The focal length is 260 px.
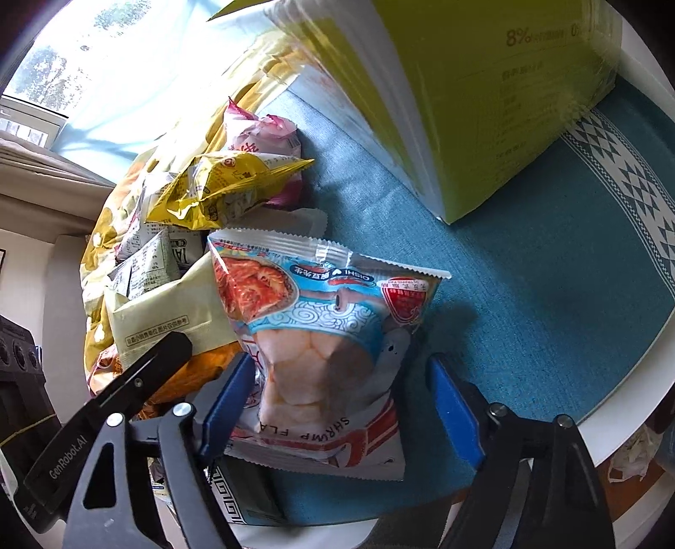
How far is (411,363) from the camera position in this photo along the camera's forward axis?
128mm

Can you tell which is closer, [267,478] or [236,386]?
[236,386]

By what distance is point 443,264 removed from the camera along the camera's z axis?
0.13 m

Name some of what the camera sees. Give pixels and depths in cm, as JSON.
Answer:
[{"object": "blue cloth", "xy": [527, 295], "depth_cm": 10.6}, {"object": "shrimp packet", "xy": [325, 330], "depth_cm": 8.5}]

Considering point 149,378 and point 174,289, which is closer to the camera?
point 149,378

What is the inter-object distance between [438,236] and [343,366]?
0.309 ft

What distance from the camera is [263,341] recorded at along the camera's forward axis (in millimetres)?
84

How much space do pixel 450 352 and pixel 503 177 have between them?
3.92 inches

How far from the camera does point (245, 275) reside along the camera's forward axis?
91mm

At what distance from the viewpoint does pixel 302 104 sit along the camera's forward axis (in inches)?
8.17

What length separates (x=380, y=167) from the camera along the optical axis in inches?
6.33

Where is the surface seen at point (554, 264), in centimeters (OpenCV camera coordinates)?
(11.5, -1.2, 10.0)

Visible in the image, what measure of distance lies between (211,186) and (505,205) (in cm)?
17.3

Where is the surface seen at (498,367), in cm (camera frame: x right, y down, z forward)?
(8.1, 4.0, 10.7)

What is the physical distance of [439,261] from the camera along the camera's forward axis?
0.13m

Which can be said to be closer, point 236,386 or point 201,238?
point 236,386

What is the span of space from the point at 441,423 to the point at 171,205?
0.22 m

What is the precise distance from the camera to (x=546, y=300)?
0.10 meters
